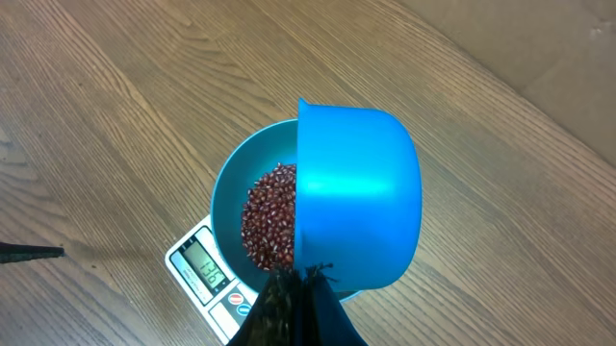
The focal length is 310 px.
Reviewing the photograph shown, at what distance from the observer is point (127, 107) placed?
0.414 m

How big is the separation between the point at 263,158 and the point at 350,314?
195 mm

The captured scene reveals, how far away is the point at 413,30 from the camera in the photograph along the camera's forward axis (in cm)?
45.2

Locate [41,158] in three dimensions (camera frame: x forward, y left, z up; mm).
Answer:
(393, 335, 17)

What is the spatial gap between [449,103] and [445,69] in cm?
5.3

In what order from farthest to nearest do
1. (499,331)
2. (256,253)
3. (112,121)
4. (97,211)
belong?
1. (112,121)
2. (97,211)
3. (499,331)
4. (256,253)

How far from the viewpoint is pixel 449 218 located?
0.370m

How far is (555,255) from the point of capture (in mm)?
357

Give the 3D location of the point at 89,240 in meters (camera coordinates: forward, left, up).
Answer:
(0.363, 0.254, -0.082)

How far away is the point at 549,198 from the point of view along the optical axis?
37.7 centimetres

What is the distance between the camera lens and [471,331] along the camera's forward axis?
1.096 ft

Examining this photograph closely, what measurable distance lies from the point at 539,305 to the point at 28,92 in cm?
69.1

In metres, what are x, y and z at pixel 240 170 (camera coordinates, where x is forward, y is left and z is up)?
(0.303, 0.063, 0.001)

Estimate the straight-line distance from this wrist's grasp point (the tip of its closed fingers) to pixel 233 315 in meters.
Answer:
0.268

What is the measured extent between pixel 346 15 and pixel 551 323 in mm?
463

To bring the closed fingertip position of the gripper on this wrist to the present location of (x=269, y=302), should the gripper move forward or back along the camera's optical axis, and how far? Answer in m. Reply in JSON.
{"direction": "back", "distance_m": 0.025}

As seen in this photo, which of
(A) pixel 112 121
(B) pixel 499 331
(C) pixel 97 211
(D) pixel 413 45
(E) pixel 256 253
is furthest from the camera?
(D) pixel 413 45

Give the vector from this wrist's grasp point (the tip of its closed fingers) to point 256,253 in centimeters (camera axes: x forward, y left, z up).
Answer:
(21.2, 4.8, -4.6)

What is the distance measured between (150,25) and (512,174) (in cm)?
53.7

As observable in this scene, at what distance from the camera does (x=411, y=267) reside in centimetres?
35.4

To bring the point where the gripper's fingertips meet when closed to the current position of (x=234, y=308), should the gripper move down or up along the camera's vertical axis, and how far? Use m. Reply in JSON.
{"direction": "down", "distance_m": 0.110}

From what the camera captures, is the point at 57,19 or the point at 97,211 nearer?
the point at 97,211

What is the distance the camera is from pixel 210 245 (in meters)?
0.343

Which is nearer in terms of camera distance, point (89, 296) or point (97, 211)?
point (89, 296)

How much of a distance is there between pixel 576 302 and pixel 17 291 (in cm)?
62.2

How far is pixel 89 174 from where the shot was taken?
15.23 inches

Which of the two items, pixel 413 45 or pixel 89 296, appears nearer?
pixel 89 296
